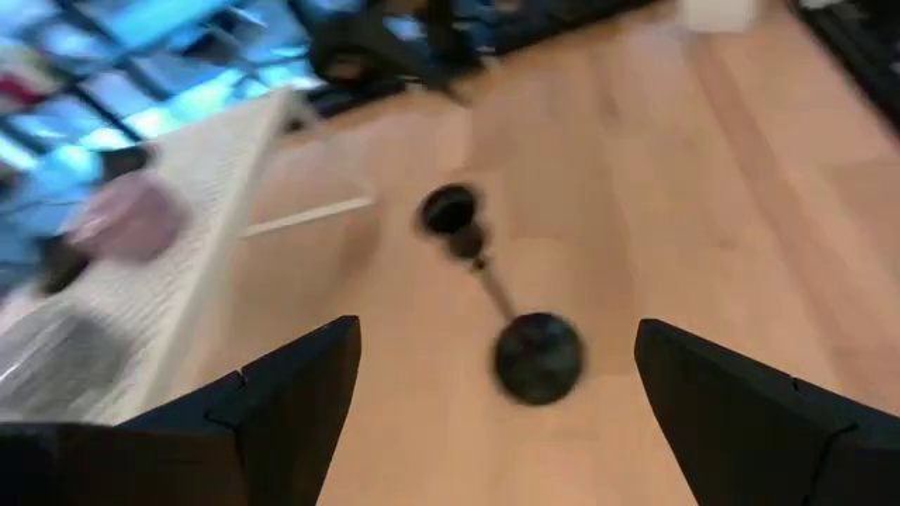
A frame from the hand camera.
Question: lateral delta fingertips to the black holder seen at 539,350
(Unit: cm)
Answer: Close to 4.8 cm right.

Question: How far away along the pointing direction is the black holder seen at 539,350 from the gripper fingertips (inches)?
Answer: That'd be 7.1 in.

